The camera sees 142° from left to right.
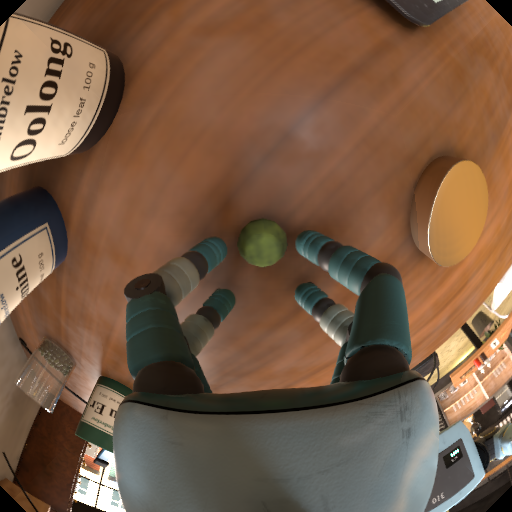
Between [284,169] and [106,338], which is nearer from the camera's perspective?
[284,169]

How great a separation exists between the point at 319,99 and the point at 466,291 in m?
0.276

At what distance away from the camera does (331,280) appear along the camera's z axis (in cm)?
14.5

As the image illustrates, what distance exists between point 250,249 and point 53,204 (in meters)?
0.165

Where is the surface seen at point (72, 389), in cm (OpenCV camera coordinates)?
(-51.3, 37.3, 32.7)

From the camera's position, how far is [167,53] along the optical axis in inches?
2.81

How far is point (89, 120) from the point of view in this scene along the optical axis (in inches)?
2.70

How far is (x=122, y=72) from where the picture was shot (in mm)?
71

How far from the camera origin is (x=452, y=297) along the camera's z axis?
6.46 inches

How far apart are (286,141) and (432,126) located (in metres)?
0.113

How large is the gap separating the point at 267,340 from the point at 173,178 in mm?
150

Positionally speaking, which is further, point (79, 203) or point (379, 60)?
point (79, 203)

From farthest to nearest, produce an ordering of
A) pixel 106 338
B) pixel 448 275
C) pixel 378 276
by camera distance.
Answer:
pixel 106 338
pixel 448 275
pixel 378 276

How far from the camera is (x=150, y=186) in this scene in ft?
0.366

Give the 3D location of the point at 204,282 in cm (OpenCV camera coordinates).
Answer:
(-3.7, 1.9, 14.5)

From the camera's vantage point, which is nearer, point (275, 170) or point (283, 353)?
point (275, 170)

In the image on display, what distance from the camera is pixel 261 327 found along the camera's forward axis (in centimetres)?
16.7

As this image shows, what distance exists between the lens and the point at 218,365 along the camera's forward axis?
0.643 ft

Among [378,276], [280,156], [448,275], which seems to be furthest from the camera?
[448,275]

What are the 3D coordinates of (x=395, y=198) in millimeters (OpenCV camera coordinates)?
(95, -39, 115)

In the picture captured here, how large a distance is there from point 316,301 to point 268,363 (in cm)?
11.6

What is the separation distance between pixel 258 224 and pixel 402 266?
0.125 meters

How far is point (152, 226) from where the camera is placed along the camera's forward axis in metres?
0.124
